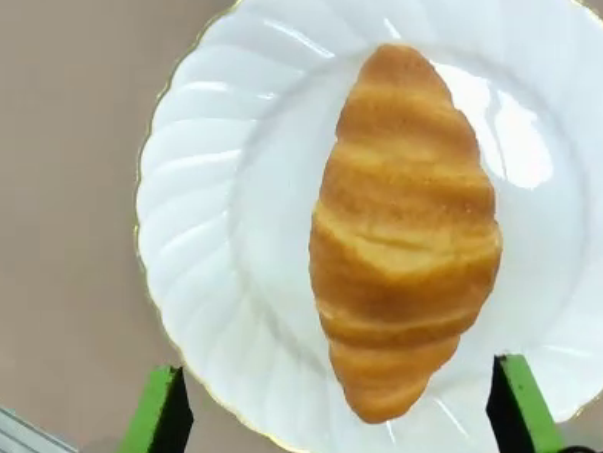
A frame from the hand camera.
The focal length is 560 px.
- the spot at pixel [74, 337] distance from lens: 0.261 m
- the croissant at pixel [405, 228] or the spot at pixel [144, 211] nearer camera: the croissant at pixel [405, 228]
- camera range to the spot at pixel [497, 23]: 0.185 m
